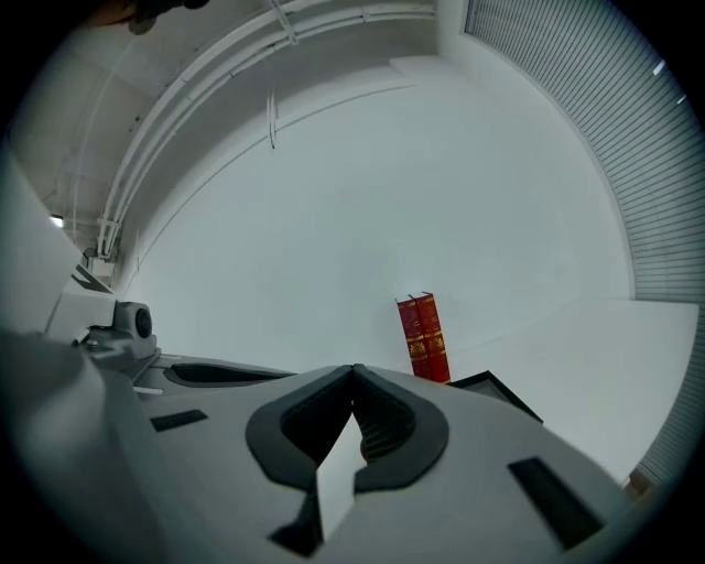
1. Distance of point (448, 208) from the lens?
55.3 cm.
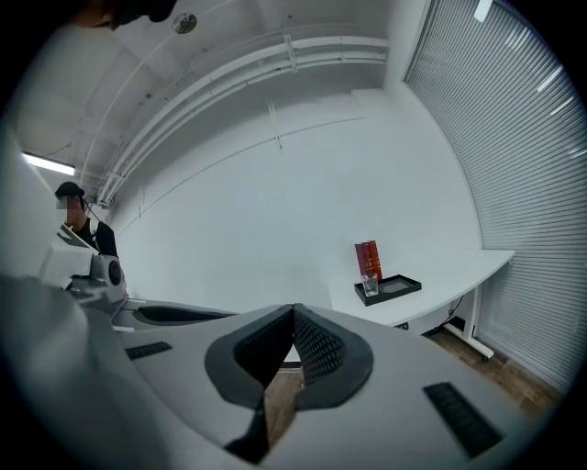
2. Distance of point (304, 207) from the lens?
104.8 cm.
